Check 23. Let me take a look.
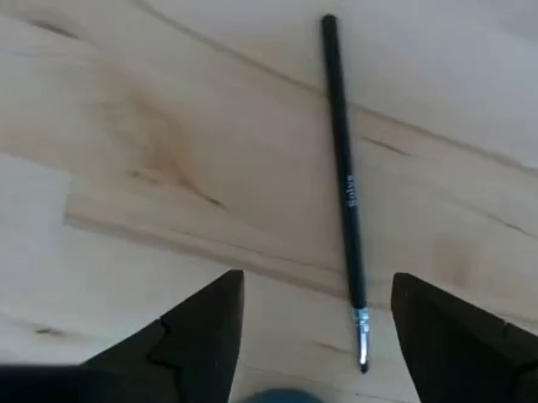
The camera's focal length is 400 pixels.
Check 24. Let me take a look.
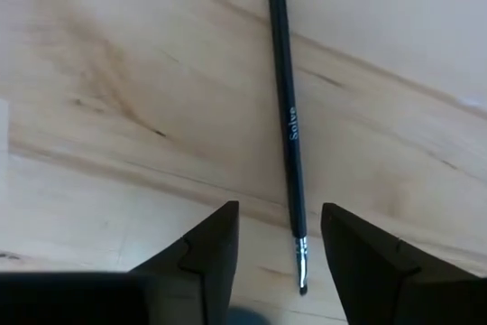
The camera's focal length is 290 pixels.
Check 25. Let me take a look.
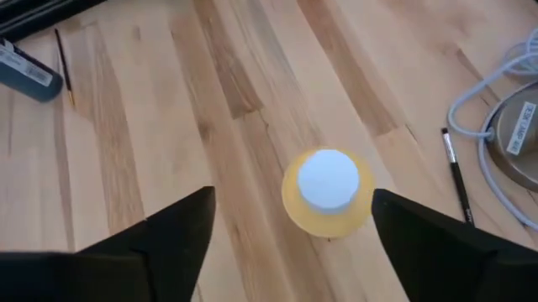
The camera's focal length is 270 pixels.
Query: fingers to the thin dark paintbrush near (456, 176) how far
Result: 224 mm
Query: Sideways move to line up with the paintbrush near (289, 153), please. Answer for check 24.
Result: 3 mm to the right
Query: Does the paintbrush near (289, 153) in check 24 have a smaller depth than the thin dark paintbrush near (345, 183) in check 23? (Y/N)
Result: Y
